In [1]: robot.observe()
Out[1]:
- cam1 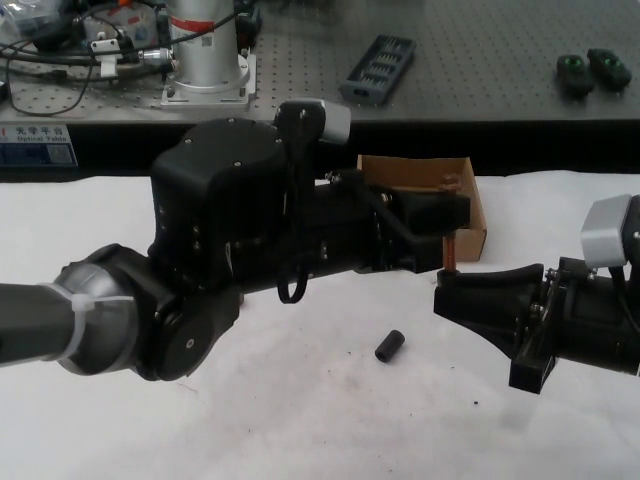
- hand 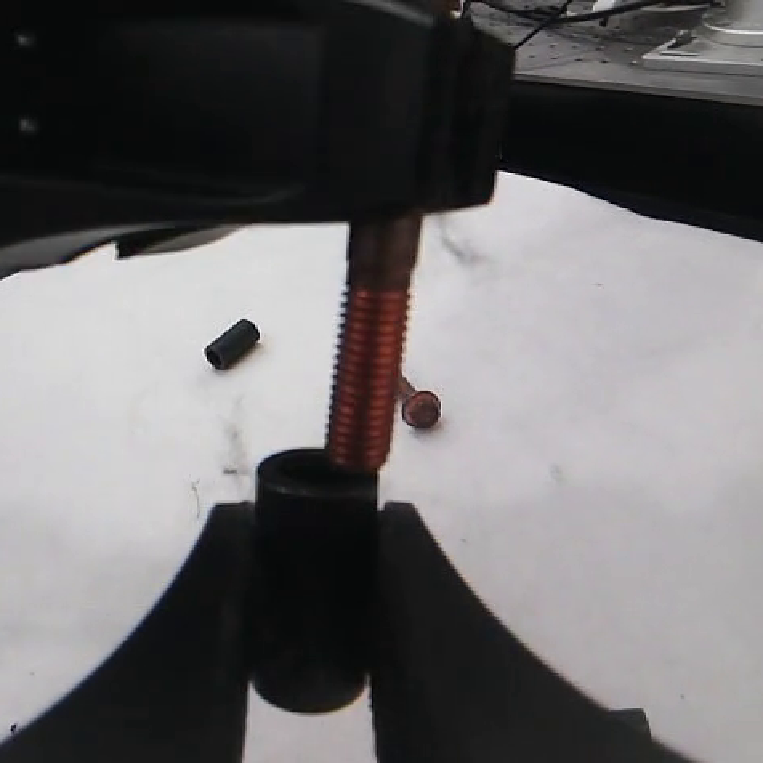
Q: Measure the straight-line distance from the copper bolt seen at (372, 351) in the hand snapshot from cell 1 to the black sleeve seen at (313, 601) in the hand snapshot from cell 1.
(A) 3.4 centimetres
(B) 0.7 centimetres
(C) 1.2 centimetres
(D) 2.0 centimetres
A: A
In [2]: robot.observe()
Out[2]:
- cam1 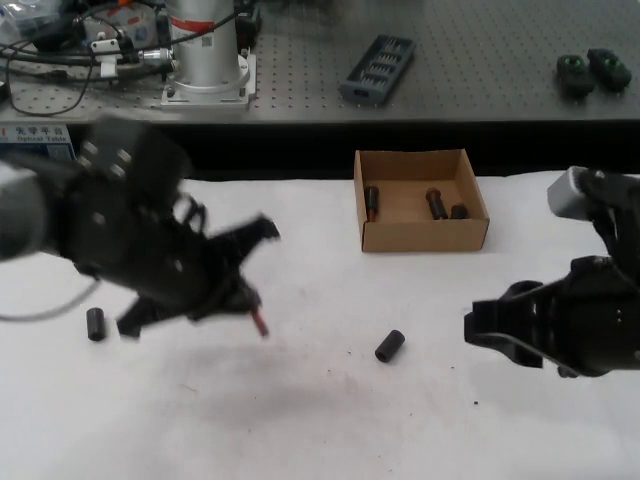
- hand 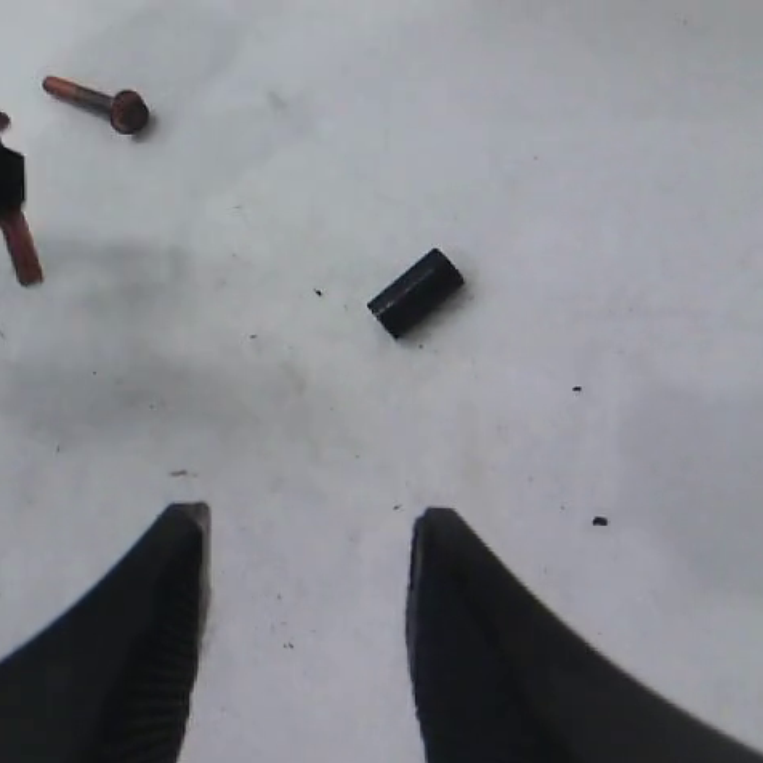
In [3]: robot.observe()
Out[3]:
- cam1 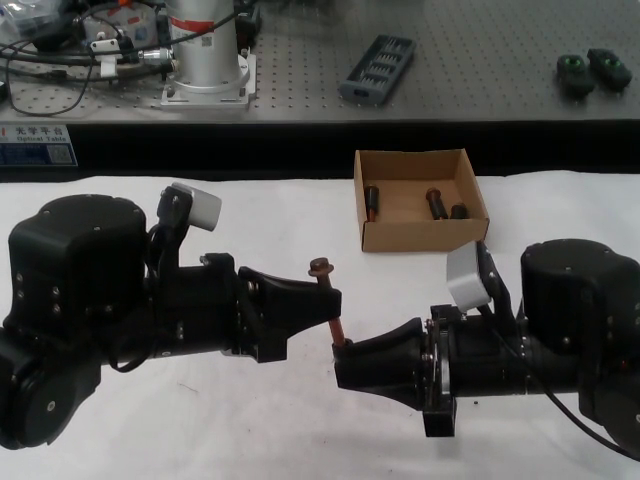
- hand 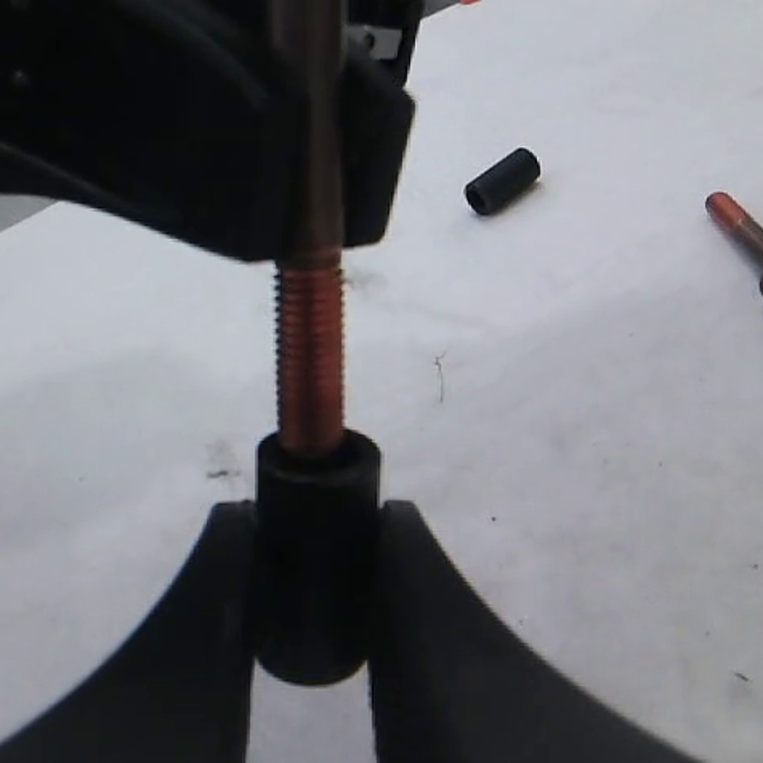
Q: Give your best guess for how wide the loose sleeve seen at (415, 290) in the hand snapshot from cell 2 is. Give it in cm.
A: 1.8 centimetres
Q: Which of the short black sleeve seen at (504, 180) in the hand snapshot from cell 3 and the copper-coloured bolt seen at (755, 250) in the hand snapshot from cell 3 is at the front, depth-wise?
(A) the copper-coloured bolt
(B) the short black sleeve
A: A
